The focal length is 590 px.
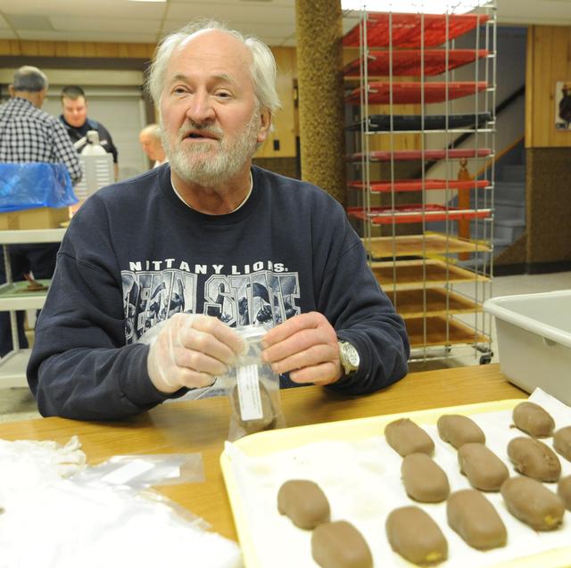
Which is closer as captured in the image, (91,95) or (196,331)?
(196,331)

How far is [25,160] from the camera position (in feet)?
10.2

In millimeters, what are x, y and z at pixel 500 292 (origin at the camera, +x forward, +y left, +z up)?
(4895, -1800, -67)

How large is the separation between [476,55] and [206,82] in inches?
71.3

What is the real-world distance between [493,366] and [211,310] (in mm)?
541

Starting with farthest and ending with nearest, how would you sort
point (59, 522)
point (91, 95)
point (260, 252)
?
point (91, 95) > point (260, 252) > point (59, 522)

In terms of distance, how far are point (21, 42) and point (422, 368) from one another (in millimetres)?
4577

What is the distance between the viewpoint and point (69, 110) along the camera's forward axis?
169 inches

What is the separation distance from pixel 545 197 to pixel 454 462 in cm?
570

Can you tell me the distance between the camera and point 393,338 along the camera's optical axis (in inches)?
42.4

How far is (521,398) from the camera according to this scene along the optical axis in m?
0.93

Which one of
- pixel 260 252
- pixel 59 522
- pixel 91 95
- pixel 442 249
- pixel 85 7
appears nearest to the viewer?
pixel 59 522

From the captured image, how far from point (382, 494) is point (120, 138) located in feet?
18.9

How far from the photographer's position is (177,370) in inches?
31.2

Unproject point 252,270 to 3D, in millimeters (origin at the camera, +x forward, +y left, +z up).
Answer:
(1184, 66, 27)

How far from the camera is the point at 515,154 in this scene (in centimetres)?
695

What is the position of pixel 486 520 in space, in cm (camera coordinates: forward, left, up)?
(56, -19, -23)

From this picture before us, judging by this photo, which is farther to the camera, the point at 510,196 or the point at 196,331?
the point at 510,196

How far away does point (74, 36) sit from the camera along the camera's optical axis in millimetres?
5125

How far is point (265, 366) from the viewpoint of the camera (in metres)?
0.81

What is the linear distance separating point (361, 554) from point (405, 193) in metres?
5.22

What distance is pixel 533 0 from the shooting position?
14.9 ft

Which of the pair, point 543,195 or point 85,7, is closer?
point 85,7
